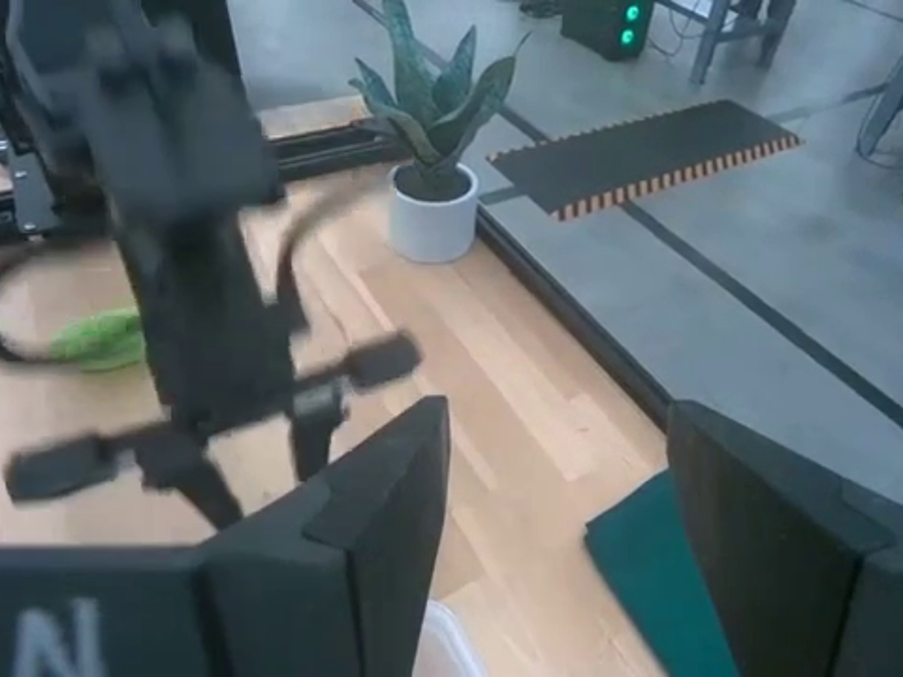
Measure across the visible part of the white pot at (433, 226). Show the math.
Physical size ≈ 8.8 cm
Edges: (390, 213), (475, 213)
Size in pixels = 475 − 390 = 85 px
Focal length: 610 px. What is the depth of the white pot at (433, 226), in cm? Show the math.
Distance = focal length × physical size / size in pixels = 610 × 8.8 / 85 = 63.2 cm
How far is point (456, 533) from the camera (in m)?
0.442
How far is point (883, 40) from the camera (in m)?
4.131
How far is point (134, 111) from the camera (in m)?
0.217
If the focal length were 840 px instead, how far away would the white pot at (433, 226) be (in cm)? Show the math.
Distance = focal length × physical size / size in pixels = 840 × 8.8 / 85 = 87.0 cm
